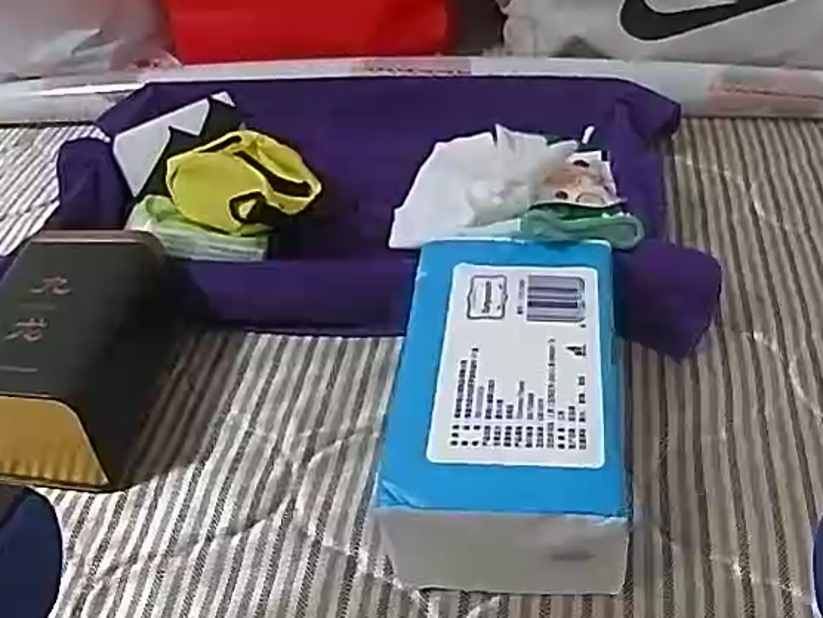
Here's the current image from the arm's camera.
Looking at this photo, what's the depth of the cloth at <366, 132>? (in millimeters) No need to be exact. Don't use digits. Six hundred fourteen millimetres
What's the camera depth reading for the blue box? (in millimeters) No need to be exact. Don't use digits. Three hundred thirty-one millimetres
Not the pixel distance, the real one: how far is the cloth at <366, 132> from the blue box at <506, 427>? (in millimeters) No need to be exact. Don't use digits. Three hundred twenty-four millimetres
Looking at the blue box, how wide is it? (in millimeters) No need to be exact. Don't use digits. Eighty-nine millimetres
